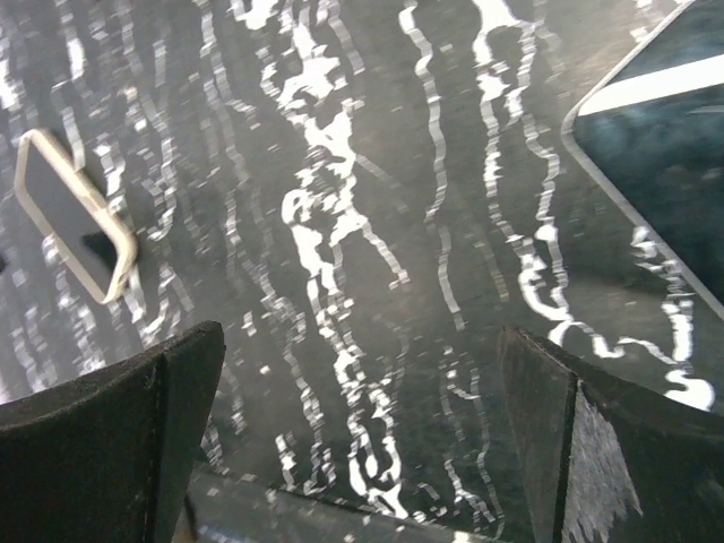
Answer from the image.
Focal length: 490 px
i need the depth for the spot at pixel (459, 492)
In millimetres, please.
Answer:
~282 millimetres.
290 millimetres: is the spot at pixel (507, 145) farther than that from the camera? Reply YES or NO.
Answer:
NO.
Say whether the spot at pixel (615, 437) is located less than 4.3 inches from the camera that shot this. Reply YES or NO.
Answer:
YES.
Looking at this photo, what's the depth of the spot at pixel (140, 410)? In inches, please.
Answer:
~4.0 inches.
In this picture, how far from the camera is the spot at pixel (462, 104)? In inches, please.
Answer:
~8.9 inches.
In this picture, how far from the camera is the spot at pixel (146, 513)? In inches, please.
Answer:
~4.1 inches.
